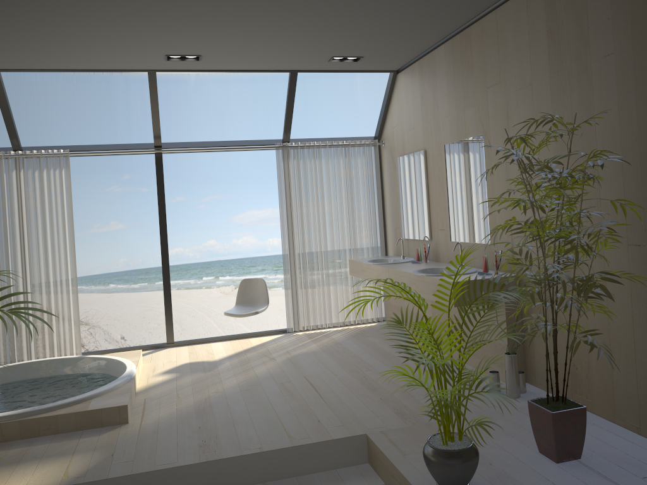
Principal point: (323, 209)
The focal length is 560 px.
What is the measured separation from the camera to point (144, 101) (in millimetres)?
15675

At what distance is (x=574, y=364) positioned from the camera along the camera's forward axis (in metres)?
3.51

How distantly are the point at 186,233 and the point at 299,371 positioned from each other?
1186 centimetres

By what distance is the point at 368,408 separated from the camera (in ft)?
12.2

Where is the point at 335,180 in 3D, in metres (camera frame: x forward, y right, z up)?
(6.25, 0.13, 0.32)

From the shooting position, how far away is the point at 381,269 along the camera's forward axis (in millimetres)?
5227

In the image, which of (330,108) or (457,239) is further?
(330,108)

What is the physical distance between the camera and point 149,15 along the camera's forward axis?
3874 millimetres

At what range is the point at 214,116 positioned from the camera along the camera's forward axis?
16168 millimetres

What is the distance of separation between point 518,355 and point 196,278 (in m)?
13.0

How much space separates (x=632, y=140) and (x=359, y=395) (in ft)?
7.88

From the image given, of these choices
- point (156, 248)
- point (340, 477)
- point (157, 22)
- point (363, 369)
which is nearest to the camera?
point (340, 477)

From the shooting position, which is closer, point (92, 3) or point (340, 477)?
point (340, 477)

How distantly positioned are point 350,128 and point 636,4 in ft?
44.8

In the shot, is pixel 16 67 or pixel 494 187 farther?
pixel 16 67

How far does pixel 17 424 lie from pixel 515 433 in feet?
9.99

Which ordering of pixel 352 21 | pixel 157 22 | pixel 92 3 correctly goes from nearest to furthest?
pixel 92 3, pixel 157 22, pixel 352 21

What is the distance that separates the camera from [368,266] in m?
5.57

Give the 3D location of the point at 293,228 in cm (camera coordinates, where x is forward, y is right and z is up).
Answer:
(619, -33, -22)

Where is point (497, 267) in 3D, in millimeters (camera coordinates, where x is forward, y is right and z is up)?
(4101, 1276, -429)

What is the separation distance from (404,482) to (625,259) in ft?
5.51

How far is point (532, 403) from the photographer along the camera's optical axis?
2.88 meters

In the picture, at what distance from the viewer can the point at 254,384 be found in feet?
14.4
